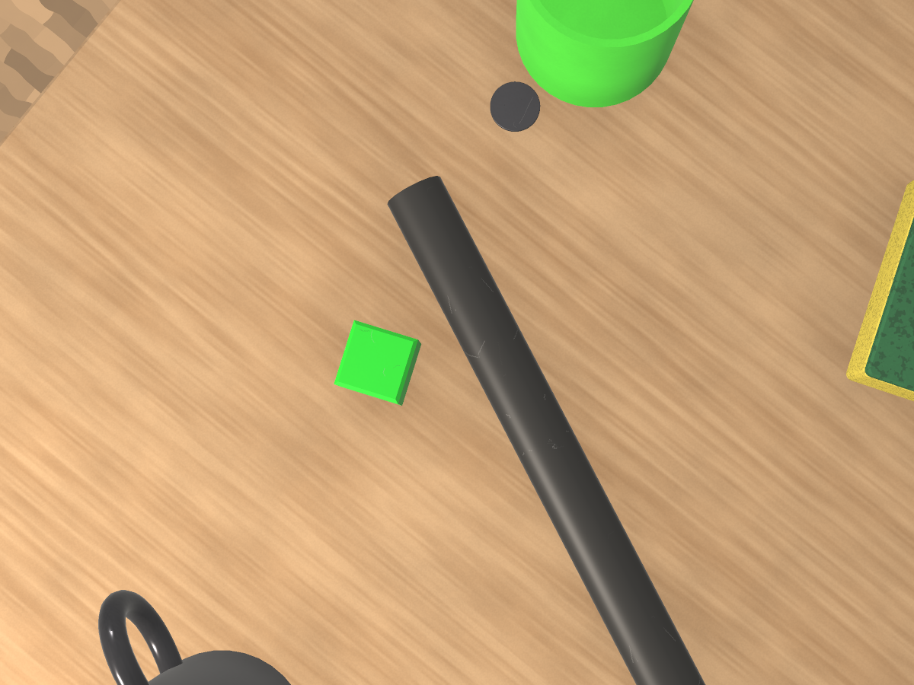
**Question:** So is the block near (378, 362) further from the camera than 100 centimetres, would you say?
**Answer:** no

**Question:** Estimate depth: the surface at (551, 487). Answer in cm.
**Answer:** about 56.8 centimetres

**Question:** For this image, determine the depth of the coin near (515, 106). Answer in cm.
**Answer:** about 60.2 centimetres

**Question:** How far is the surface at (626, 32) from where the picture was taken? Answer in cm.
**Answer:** about 60.1 centimetres

